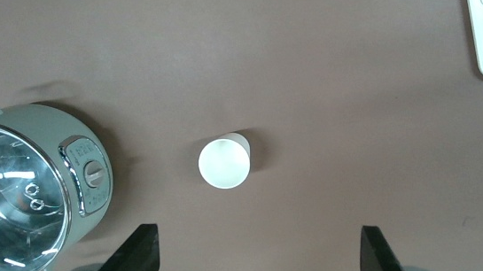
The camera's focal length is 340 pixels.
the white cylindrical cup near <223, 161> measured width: 7.5 cm
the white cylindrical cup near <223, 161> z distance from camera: 51.0 cm
